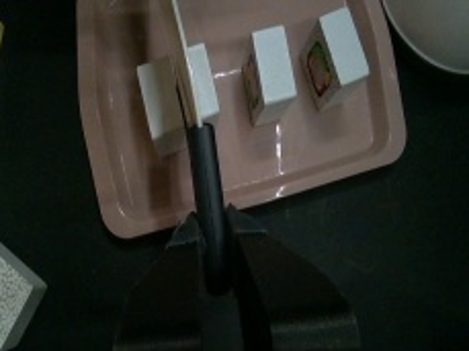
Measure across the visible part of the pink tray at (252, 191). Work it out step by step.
True span ≈ 22.9 cm
Edges: (80, 99), (387, 35)
Span in the image = √((387 − 80)² + (99 − 35)²) = 314 px
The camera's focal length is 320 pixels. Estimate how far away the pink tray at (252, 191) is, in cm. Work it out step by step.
Depth = focal length × true span / span in the image = 320 × 22.9 / 314 = 23.3 cm
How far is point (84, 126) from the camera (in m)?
0.226
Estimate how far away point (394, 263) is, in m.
0.230
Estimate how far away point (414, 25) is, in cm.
23.5
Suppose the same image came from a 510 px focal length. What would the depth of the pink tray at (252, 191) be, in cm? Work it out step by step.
Depth = focal length × true span / span in the image = 510 × 22.9 / 314 = 37.2 cm
